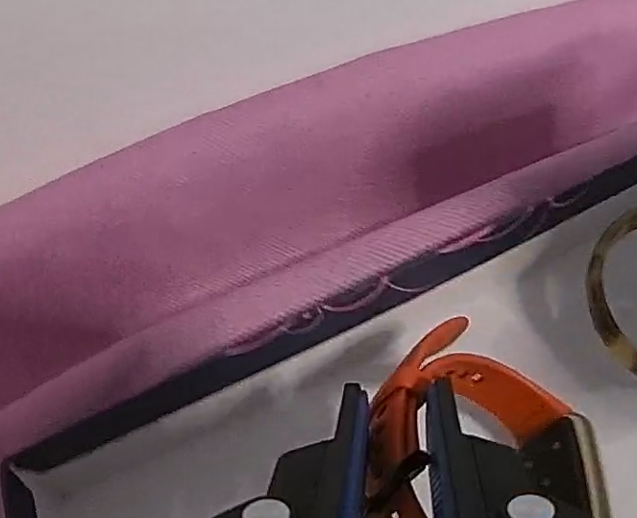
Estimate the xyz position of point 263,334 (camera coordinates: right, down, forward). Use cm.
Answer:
(-1.6, 2.2, 16.7)

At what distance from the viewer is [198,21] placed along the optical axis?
0.200 m

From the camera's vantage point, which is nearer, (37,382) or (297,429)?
(297,429)

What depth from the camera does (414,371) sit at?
143 mm

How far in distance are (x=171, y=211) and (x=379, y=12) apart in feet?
0.372

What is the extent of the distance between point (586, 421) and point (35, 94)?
0.209 metres

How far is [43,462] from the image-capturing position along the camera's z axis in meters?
0.156

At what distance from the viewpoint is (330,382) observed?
175 millimetres

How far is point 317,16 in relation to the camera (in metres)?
0.215

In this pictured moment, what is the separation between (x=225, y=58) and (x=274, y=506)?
0.581 feet

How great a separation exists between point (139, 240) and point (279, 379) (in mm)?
87

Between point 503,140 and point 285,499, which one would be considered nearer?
point 285,499

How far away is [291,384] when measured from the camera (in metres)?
0.174

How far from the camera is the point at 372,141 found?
0.759 feet

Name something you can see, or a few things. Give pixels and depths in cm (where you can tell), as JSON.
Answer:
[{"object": "bangle", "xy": [609, 320]}, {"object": "dark-blue box", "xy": [580, 195], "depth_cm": 18.3}, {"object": "orange watch", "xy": [489, 385], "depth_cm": 15.1}]

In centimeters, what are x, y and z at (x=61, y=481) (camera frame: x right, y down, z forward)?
(-8.1, 6.8, 16.1)

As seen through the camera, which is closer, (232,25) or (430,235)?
(430,235)

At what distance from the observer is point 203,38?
0.206 metres
